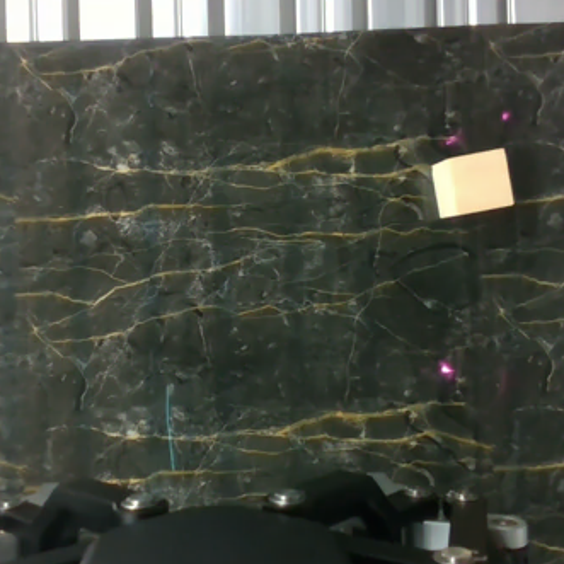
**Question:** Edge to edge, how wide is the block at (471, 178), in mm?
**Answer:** 37 mm wide.

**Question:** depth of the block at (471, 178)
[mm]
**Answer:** It's roughly 400 mm from the lens.

